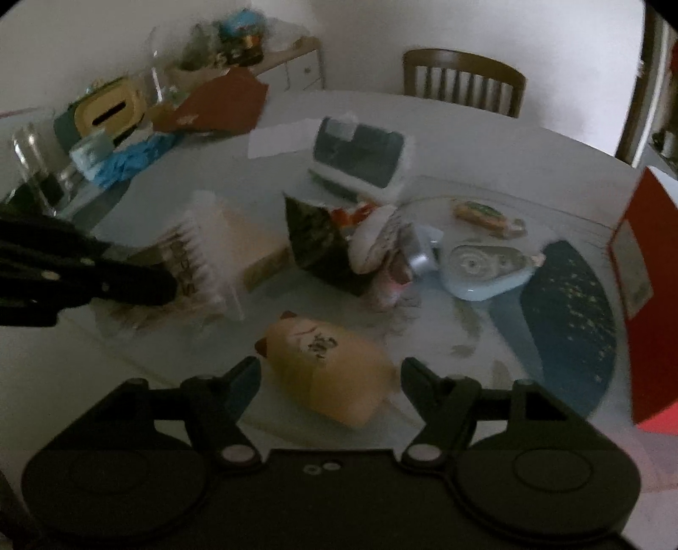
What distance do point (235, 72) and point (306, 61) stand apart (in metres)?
0.56

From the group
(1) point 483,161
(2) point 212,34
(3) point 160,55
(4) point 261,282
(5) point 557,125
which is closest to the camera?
(4) point 261,282

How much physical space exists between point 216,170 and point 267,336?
29.9 centimetres

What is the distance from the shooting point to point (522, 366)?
0.18m

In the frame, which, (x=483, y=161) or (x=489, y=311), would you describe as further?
(x=483, y=161)

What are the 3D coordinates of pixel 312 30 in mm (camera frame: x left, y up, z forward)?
(78, 1005, 916)

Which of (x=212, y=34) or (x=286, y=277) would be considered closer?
(x=286, y=277)

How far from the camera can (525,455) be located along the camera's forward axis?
1.91 inches

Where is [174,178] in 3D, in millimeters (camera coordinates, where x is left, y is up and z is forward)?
(213, 150, 370)

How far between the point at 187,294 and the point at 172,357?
8.5cm

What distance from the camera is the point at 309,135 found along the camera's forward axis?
40.1cm

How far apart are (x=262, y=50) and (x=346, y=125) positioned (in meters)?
0.98

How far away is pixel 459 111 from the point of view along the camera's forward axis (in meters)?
0.45

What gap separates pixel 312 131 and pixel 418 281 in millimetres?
299

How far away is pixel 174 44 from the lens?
626mm

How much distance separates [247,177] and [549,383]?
358 mm

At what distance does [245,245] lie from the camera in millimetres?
235

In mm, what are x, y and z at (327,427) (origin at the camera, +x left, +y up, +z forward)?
(3, -79, 168)

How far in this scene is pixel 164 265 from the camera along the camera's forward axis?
0.457 ft

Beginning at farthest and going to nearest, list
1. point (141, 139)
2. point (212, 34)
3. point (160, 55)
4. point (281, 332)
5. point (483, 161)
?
1. point (212, 34)
2. point (160, 55)
3. point (141, 139)
4. point (483, 161)
5. point (281, 332)

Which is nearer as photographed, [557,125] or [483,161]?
[483,161]

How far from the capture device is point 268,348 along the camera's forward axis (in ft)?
0.49

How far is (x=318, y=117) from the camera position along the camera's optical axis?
1.459 feet
